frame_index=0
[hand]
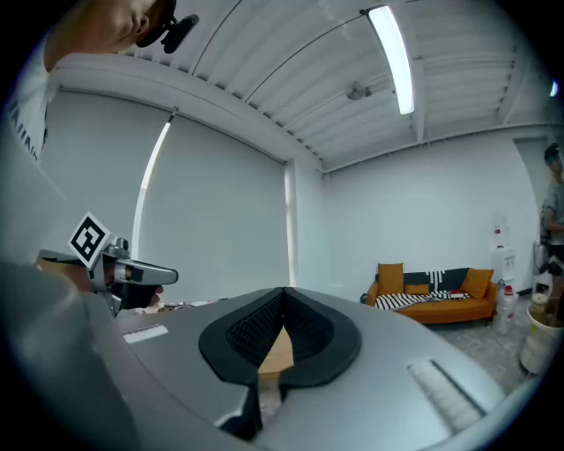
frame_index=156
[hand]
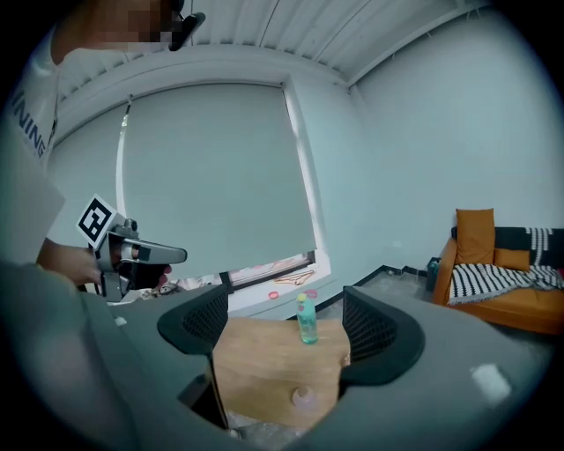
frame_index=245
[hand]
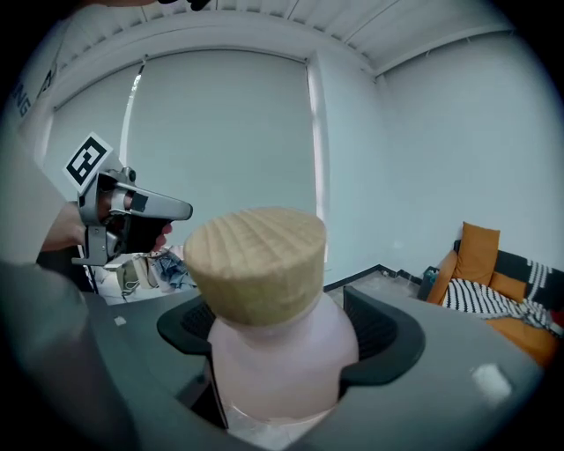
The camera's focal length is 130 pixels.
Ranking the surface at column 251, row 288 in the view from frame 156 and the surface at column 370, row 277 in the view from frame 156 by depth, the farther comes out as the surface at column 370, row 277 in the view from frame 156.
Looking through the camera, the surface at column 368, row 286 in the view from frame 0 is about 6 ft away.
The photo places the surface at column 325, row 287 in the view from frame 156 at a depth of 4 ft.
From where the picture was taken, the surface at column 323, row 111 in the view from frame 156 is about 4 ft away.
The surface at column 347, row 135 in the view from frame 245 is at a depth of 3 ft.
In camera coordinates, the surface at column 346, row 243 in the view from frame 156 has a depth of 4 ft.
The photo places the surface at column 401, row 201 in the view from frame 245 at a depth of 4 ft.
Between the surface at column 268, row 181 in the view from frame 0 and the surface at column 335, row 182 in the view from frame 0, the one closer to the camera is the surface at column 268, row 181 in the view from frame 0.
